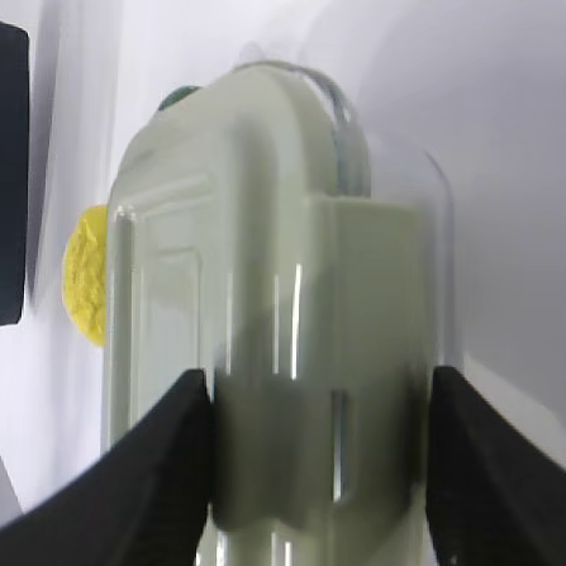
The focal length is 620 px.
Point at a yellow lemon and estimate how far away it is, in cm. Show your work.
Pixel: (85, 253)
Endpoints: (83, 332), (86, 210)
Span in the image = √((86 − 83)² + (332 − 210)²) = 122 px
Physical span ≈ 5.5 cm
Distance from the camera = focal length × physical span ÷ span in the image = 620 × 5.5 ÷ 122 = 28.0 cm
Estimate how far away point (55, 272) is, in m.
0.469
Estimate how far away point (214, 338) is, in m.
0.112
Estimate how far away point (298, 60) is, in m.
0.210
